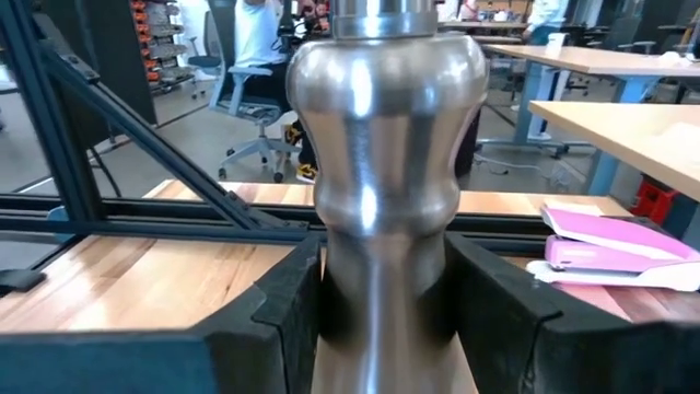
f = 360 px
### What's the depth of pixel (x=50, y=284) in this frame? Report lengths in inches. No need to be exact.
14 in

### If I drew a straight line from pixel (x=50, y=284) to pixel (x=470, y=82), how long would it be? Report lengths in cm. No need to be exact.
46 cm

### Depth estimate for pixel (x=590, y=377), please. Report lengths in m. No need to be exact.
0.05 m

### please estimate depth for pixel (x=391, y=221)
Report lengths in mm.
78 mm

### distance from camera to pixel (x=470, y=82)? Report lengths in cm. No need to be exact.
7 cm

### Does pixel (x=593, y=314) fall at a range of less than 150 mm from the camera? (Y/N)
Y

